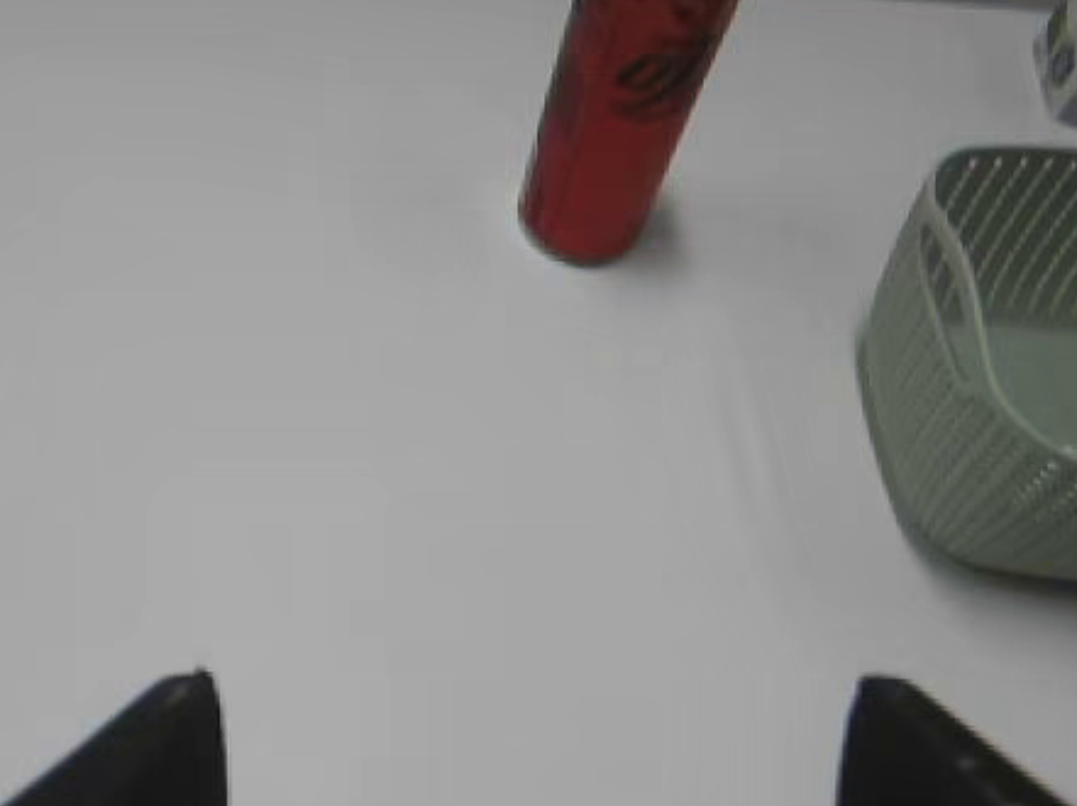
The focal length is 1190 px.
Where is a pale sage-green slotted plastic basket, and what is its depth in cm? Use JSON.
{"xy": [1046, 265], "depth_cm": 51.2}
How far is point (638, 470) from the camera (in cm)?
46.4
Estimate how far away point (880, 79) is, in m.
0.626
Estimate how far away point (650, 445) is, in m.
0.471
